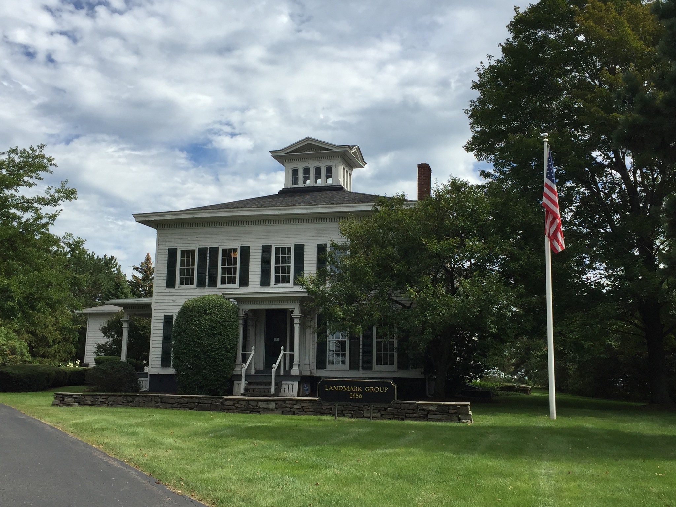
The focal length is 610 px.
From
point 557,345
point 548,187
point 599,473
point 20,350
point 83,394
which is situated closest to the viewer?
point 599,473

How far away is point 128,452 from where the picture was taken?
32.2 ft

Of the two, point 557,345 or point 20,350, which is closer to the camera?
point 557,345

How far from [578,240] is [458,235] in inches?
233

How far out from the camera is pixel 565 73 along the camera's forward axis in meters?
22.9

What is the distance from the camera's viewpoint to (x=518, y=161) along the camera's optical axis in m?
21.9

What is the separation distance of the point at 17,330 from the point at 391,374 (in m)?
23.0

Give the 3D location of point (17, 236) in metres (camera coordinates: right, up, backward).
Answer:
(-13.20, 0.71, -25.17)

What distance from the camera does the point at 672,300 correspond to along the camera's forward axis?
64.3ft

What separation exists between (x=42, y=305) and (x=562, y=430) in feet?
64.7

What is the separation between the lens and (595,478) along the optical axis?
815cm

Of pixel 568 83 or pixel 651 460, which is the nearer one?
pixel 651 460

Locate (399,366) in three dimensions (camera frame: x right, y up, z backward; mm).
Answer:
(2247, -4105, -22172)

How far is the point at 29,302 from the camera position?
78.0ft

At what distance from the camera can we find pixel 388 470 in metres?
8.57

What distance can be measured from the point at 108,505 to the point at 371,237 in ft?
44.7

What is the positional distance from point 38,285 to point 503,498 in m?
21.3

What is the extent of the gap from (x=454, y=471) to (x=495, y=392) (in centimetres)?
1976

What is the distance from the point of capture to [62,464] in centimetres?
870

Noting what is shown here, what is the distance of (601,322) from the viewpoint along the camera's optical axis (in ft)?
63.8

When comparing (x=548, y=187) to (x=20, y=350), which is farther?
(x=20, y=350)

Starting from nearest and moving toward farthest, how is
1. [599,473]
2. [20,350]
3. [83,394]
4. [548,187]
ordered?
[599,473] < [548,187] < [83,394] < [20,350]

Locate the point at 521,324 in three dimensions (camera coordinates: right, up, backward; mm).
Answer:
(5428, -2106, -18078)
